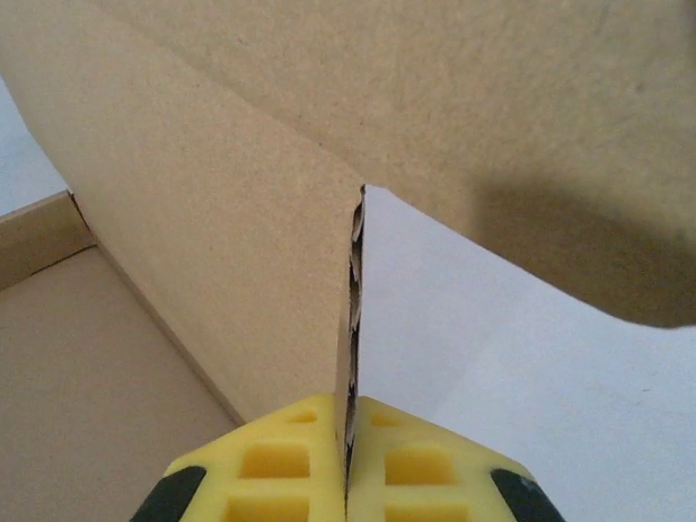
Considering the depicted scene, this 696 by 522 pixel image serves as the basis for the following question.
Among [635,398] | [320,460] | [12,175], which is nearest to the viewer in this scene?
[320,460]

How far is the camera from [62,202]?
304 mm

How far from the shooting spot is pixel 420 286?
0.322m

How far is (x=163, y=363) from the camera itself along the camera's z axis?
0.268 metres

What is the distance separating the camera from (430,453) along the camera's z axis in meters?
0.070

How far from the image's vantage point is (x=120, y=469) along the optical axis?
22.7 centimetres

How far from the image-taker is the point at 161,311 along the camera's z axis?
0.880 feet

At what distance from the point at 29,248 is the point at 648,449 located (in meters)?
0.411

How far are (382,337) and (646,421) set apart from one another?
161mm

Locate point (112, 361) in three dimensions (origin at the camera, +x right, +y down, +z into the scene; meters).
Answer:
(-0.145, 0.062, 0.268)

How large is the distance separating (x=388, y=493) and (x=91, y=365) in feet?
0.867

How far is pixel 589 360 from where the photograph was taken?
0.285 m

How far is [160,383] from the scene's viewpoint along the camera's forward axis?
260 mm

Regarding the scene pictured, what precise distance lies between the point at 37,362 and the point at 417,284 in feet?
0.828

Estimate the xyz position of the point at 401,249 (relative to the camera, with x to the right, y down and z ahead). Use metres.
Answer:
(0.041, -0.009, 0.347)

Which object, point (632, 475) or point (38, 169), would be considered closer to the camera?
point (632, 475)

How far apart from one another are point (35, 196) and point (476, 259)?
0.379 meters

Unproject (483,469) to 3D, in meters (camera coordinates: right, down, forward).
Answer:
(0.019, 0.030, 0.063)

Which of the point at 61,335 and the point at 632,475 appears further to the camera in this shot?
the point at 61,335

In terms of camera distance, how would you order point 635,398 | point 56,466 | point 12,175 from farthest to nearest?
point 12,175 → point 635,398 → point 56,466

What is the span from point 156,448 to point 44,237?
0.576 ft

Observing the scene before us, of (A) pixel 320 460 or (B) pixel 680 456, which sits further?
(B) pixel 680 456

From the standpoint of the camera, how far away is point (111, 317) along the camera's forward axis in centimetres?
28.9
